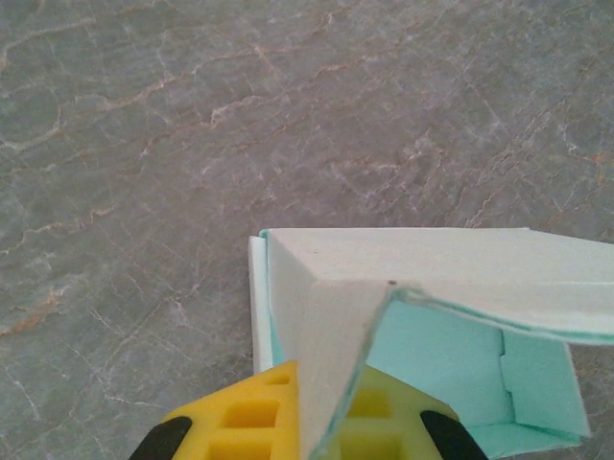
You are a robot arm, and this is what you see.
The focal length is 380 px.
| the box at pixel column 451, row 359 depth value | 228 mm |
| the spot at pixel column 156, row 113 camera distance | 242 mm |
| camera-to-spot at pixel column 472, row 442 distance | 55 mm |
| camera-nearest of the spot at pixel column 526, row 199 and the spot at pixel column 433, row 388 | The spot at pixel column 433, row 388 |
| distance camera to the spot at pixel column 48, row 72 | 240 mm |
| the spot at pixel column 424, row 126 range from camera | 271 mm |
| measured depth of the spot at pixel column 316, row 166 | 246 mm |
